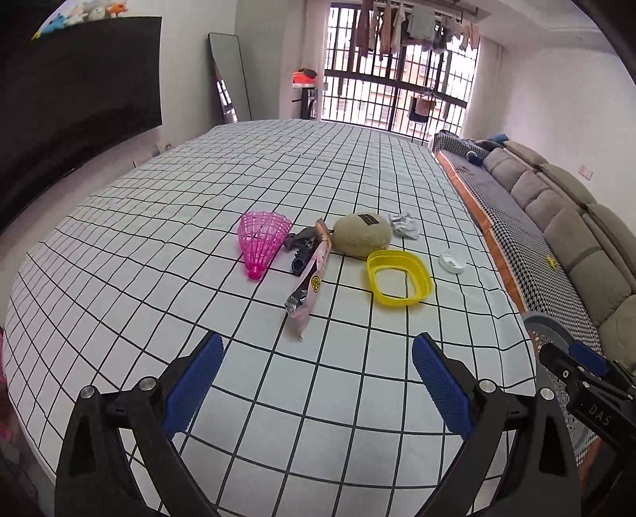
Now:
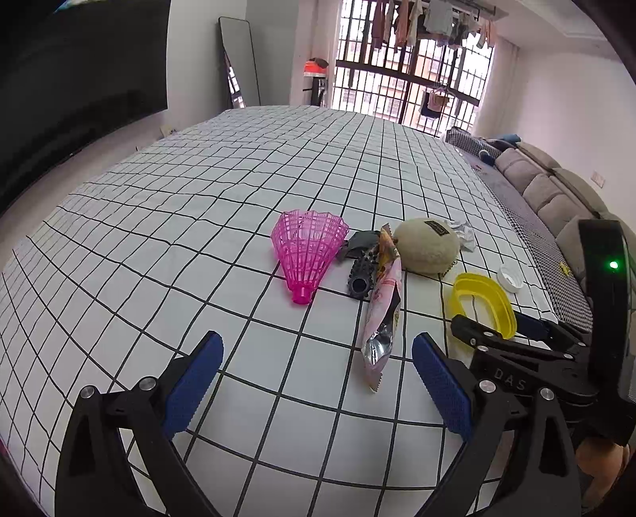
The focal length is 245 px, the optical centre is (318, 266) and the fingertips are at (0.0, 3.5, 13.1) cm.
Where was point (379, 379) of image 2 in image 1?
[301, 330]
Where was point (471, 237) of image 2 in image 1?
[414, 227]
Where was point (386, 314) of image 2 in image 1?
[305, 280]
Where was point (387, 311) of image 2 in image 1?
[306, 277]
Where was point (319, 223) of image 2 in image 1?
[267, 220]
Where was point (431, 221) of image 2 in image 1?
[364, 214]
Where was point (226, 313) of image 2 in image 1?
[201, 287]
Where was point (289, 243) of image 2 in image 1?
[246, 236]
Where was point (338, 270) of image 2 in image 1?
[286, 255]
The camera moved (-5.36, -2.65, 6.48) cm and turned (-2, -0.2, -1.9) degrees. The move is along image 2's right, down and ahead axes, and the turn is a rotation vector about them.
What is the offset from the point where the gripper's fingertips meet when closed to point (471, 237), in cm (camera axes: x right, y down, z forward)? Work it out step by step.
Match in image 1: (414, 227)
Lens distortion: too large to triangulate
Depth ~ 26.4 cm
Right of the camera ~ 19.3 cm
Down from the camera ~ -3.7 cm
From the fingertips = (right, down, depth) - fingertips = (19.3, -3.7, 26.4) - (0.0, 3.5, 13.1) = (19.3, -7.2, 13.3) cm
Between the fingers? no
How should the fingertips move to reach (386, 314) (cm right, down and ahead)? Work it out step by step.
Match in image 1: (305, 280)
Lens distortion: small
Corrected for the turn = (305, 280) rotated by (2, 0.2, 1.9) degrees = (306, 271)
Shift in x = 306 - 386 = -80 px
Pixels from centre = 306 - 318 = -12 px
Depth = (focal length * move right - pixels from centre * move ahead) / shift = (245 * (-5.36) - (-12) * 6.48) / (-80) = (-1313.2 - (-77.76)) / (-80) = -1235.44 / (-80) = 15.4 cm
Right of the camera ~ 4.4 cm
Down from the camera ~ 3.1 cm
From the fingertips = (right, down, depth) - fingertips = (4.4, 3.1, 15.4) - (0.0, 3.5, 13.1) = (4.4, -0.4, 2.3) cm
Between the fingers? no
